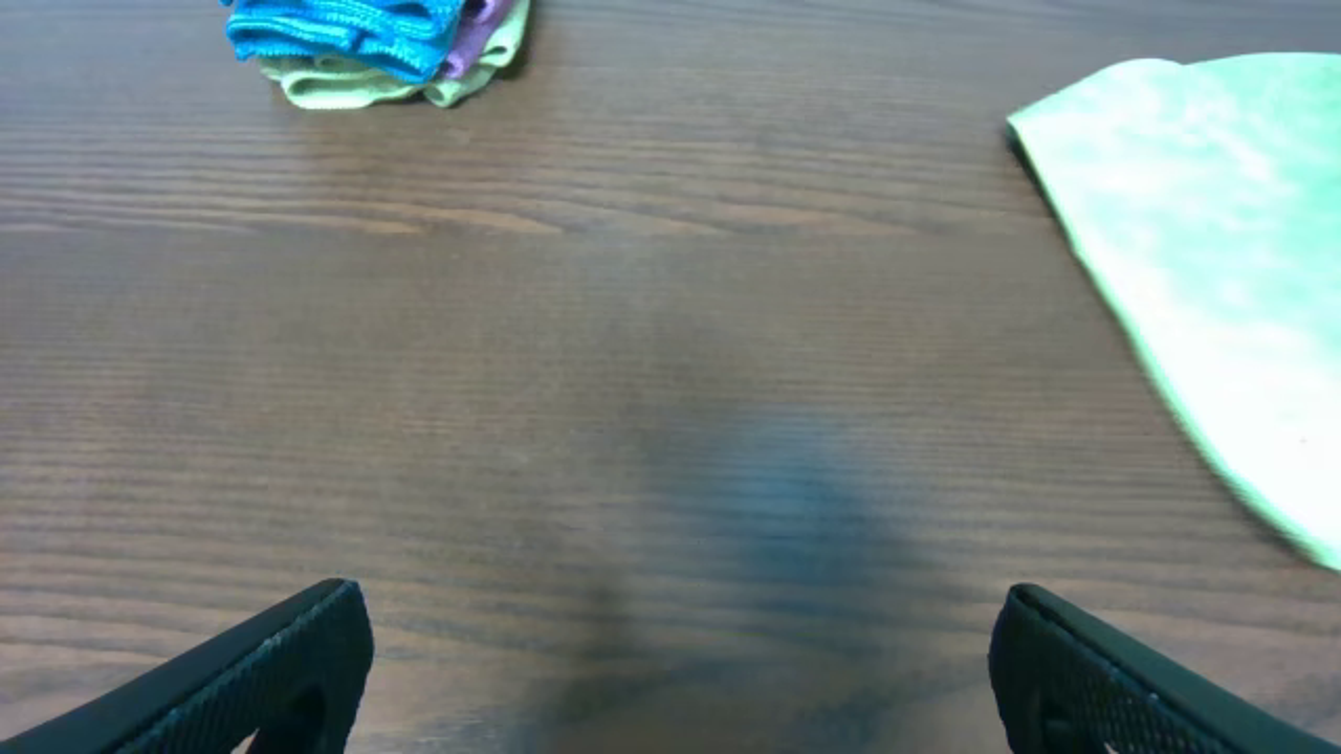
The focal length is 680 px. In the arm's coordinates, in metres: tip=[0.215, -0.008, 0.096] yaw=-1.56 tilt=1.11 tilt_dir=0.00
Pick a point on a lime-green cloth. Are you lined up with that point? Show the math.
Lime-green cloth: pixel (1184, 153)
Where the gripper would land, going straight down: (658, 752)
Error right in the image ~ 0.266 m
Error up in the image ~ 0.273 m
Image right, in the arm's axes = (cos(yaw), sin(yaw)) = (cos(-1.56), sin(-1.56)) = (0.011, -1.000)
Image up, in the arm's axes = (-sin(yaw), cos(yaw)) = (1.000, 0.011)
Move = error right * image right + error up * image up = 0.266 * (0.011, -1.000) + 0.273 * (1.000, 0.011) = (0.276, -0.263) m
Target = tip + move = (0.215, -0.008) + (0.276, -0.263) = (0.491, -0.271) m
Length of the move = sqrt(0.276**2 + (-0.263)**2) = 0.381 m
Lined up (within 0.02 m)? 0.381 >= 0.02, so no
